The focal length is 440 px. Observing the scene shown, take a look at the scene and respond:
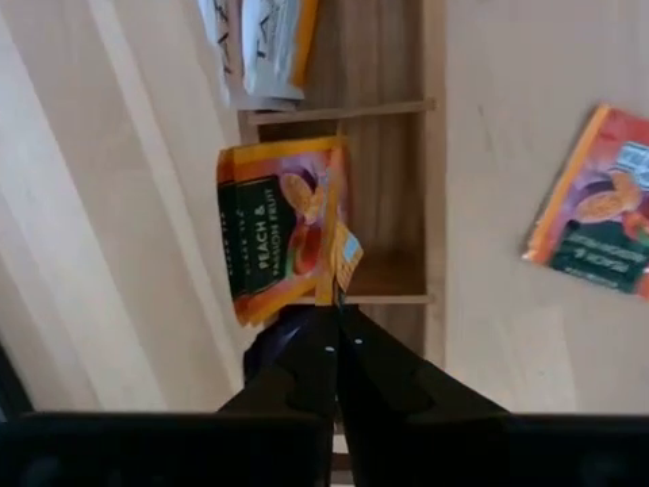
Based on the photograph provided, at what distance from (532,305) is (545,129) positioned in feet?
0.28

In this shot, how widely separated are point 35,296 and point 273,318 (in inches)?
6.91

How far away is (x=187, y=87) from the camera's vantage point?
0.703 ft

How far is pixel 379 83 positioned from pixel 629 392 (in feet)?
0.67

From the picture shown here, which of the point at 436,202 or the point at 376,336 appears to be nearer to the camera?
the point at 376,336

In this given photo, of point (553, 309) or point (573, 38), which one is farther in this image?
point (553, 309)

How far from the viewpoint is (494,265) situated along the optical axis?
0.736 feet

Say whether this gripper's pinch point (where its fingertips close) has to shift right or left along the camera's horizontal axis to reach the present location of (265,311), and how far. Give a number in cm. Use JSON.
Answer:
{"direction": "left", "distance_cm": 2.6}

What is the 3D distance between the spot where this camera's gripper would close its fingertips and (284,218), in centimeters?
7.0

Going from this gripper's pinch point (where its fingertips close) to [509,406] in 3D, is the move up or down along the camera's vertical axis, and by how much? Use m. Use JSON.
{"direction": "down", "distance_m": 0.070}

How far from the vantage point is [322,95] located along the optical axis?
20.4 cm

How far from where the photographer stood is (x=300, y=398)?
0.06m

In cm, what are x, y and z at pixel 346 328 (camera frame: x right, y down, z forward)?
(0.4, 1.7, 8.8)

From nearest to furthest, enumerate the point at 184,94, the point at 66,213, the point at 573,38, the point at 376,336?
the point at 376,336 → the point at 573,38 → the point at 184,94 → the point at 66,213

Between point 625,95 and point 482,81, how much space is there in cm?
6.1

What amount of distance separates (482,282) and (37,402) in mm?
290

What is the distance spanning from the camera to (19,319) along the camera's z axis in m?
0.26

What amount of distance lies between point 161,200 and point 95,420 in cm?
21.5

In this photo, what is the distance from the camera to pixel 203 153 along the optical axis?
223 millimetres

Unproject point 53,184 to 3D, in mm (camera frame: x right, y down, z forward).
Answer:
(-152, -33, 236)

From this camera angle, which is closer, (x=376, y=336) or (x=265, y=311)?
(x=376, y=336)

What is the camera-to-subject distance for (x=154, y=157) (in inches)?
8.90

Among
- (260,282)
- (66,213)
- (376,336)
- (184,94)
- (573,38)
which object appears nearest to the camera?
(376,336)

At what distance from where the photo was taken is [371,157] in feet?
0.69

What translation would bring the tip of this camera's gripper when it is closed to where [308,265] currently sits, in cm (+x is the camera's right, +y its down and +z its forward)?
(-1.0, -1.0, 7.7)

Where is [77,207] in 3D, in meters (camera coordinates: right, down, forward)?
(-0.140, -0.020, 0.238)

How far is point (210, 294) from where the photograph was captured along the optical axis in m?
0.24
